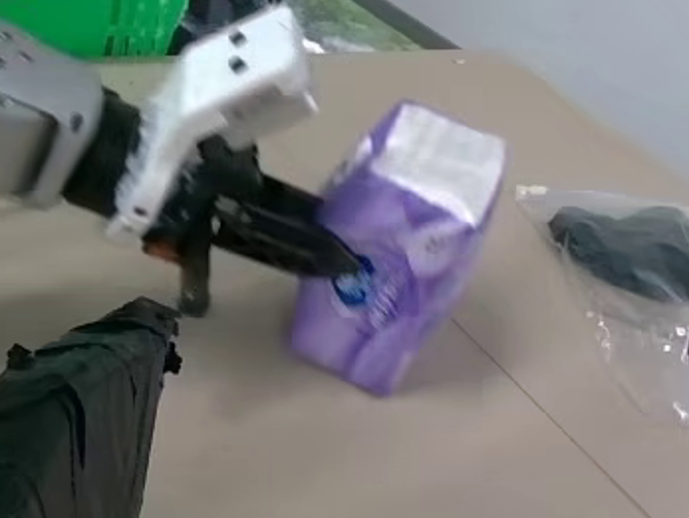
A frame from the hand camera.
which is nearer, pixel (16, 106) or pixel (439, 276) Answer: Pixel (16, 106) is the nearer one.
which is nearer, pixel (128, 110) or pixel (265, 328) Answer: Pixel (128, 110) is the nearer one.
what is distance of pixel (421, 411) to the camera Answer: Close to 37.7 cm.
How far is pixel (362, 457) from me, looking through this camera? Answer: It's about 34.7 cm away.
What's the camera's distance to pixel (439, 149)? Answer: The camera is 36.5 cm from pixel (439, 149).
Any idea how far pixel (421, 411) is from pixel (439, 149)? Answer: 12.5 cm
